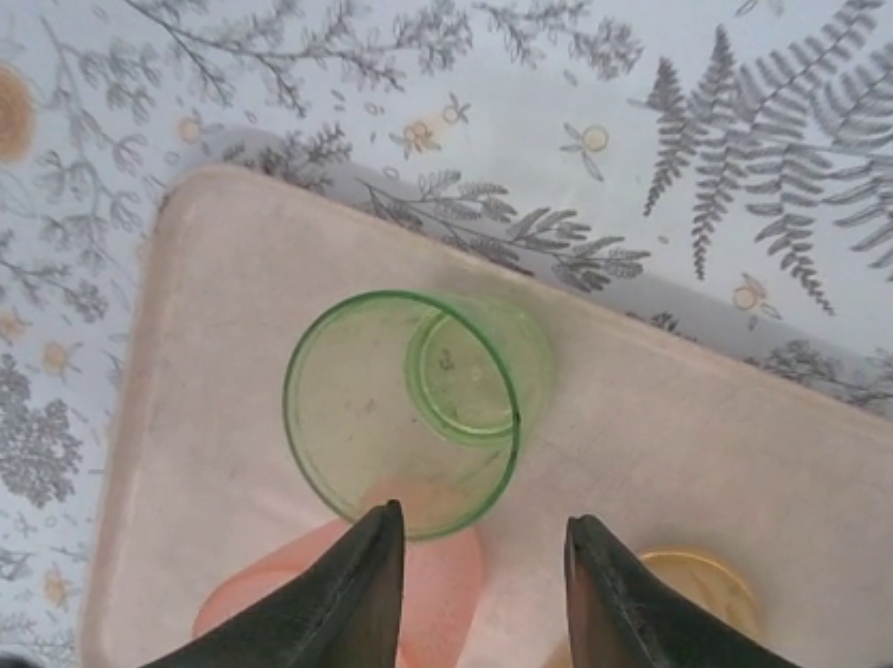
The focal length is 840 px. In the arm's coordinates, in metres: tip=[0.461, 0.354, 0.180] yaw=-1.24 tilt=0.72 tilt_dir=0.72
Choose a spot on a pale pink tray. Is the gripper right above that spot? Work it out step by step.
Pale pink tray: at (667, 440)
Going straight down, the gripper lands at: (631, 384)
Offset right in the image: about 0.013 m
Offset up in the image: about -0.019 m
Image right, in the arm's axes = (cos(yaw), sin(yaw)) = (cos(-1.24), sin(-1.24)) = (0.325, -0.946)
Image up, in the arm's axes = (-sin(yaw), cos(yaw)) = (0.946, 0.325)
Move = offset right * image right + offset up * image up = 0.013 * (0.325, -0.946) + (-0.019) * (0.946, 0.325) = (-0.014, -0.018) m
New position = tip + move = (0.461, 0.354) + (-0.014, -0.018) = (0.447, 0.336) m
Distance to move = sqrt((-0.014)^2 + (-0.018)^2) = 0.023 m
Lined up (within 0.02 m)? 0.023 >= 0.02, so no
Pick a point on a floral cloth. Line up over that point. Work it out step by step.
Floral cloth: at (857, 148)
Going straight down, the gripper lands at: (631, 384)
Offset right in the image: about 0.068 m
Offset up in the image: about 0.079 m
Image right, in the arm's axes = (cos(yaw), sin(yaw)) = (cos(-1.24), sin(-1.24)) = (0.325, -0.946)
Image up, in the arm's axes = (-sin(yaw), cos(yaw)) = (0.946, 0.325)
Move = offset right * image right + offset up * image up = 0.068 * (0.325, -0.946) + 0.079 * (0.946, 0.325) = (0.097, -0.039) m
New position = tip + move = (0.461, 0.354) + (0.097, -0.039) = (0.558, 0.315) m
Distance to move = sqrt(0.097^2 + (-0.039)^2) = 0.105 m
Lined up before moving (within 0.02 m)? 0.105 >= 0.02, so no
